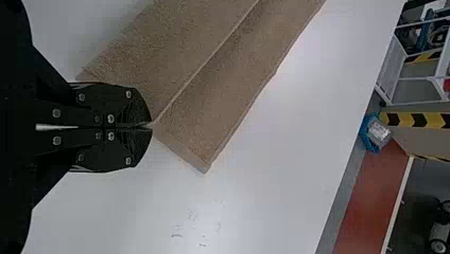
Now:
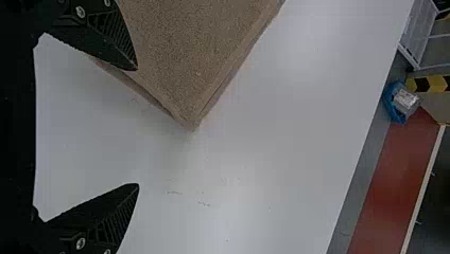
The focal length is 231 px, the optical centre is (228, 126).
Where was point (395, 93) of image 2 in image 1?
[370, 126]
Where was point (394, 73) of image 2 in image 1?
[369, 107]
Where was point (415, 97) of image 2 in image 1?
[387, 131]
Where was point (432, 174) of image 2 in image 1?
[402, 203]
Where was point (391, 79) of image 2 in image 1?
[367, 113]
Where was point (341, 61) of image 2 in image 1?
[322, 119]
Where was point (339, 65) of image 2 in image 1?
[321, 122]
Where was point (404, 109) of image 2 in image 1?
[378, 141]
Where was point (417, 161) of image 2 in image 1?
[389, 189]
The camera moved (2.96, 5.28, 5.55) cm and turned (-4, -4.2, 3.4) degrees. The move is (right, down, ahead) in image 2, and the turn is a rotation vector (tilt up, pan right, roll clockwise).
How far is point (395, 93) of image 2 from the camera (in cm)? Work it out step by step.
Same point in image 1: (370, 126)
Lens distortion: small
Without the rotation = (370, 126) rotated by (4, 4.2, -3.4) degrees = (394, 100)
Disparity in y = 100 - 93 = 7 px, too small to triangulate
Depth by eye ≈ 177.7 cm
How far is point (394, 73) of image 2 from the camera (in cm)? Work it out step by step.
Same point in image 1: (369, 107)
Lens distortion: small
Without the rotation = (369, 107) rotated by (4, 4.2, -3.4) degrees = (393, 80)
Disparity in y = 80 - 73 = 7 px, too small to triangulate
Depth by eye ≈ 186.0 cm
